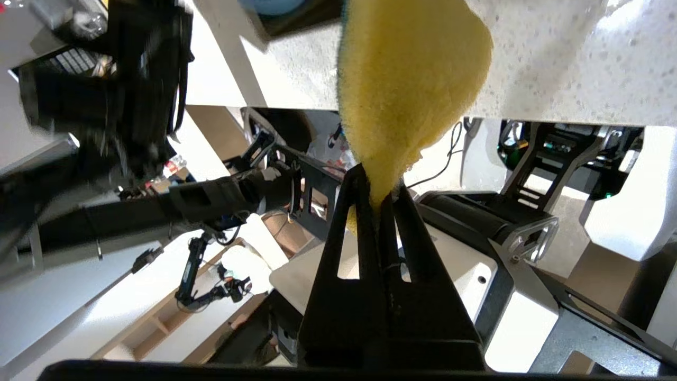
Operator: How far is it from the surface at (315, 44) over to the surface at (292, 72)?
A) 2.8 inches B) 1.5 inches
Robot: A) 2.8 inches
Operator: How far is it from the surface at (49, 196) over to the surface at (278, 189)?
A) 54.9 inches B) 27.4 inches C) 13.7 inches
Robot: C) 13.7 inches
Operator: How far is it from the surface at (638, 138) over to the surface at (483, 138)?
A) 7.3 inches B) 28.5 inches C) 14.4 inches
Robot: C) 14.4 inches
Operator: The surface at (49, 196) vs the surface at (274, 175), which is nearer the lens?
A) the surface at (274, 175) B) the surface at (49, 196)
Robot: B) the surface at (49, 196)
Operator: Is the camera more than 70 inches away from the surface at (638, 138)?
A) Yes B) No
Robot: B) No
Operator: What's the distance from my viewpoint to the surface at (278, 189)?
A) 25.7 inches B) 14.1 inches
Robot: A) 25.7 inches
Operator: Can you tell how far the surface at (292, 72) is from the camera?
A) 33.0 inches B) 17.1 inches C) 8.9 inches
Robot: B) 17.1 inches
